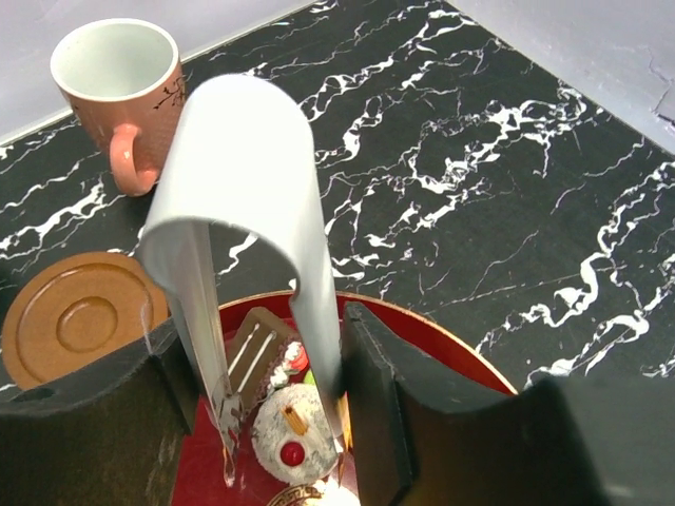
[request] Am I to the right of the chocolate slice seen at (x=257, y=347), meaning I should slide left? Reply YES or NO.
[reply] YES.
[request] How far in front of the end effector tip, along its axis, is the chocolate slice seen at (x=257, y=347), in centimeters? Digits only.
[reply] 5.3
